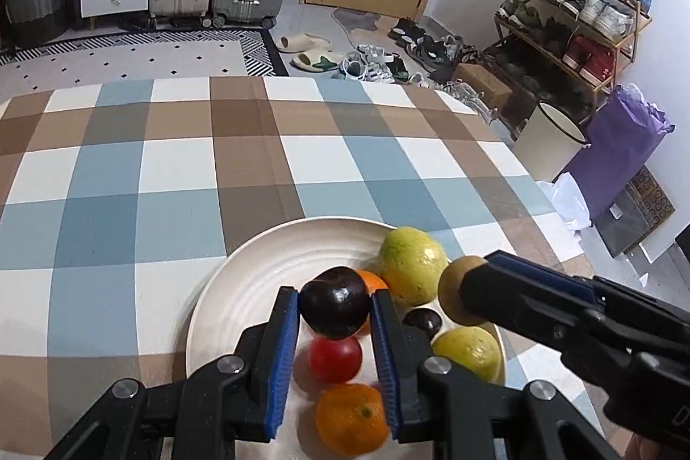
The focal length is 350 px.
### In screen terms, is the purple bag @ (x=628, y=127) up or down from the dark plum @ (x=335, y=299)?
up

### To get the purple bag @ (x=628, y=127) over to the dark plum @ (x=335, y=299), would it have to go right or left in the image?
left

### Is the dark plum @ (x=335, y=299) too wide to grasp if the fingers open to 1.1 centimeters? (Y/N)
Y

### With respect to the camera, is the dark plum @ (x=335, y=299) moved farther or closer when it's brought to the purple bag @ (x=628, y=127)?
farther

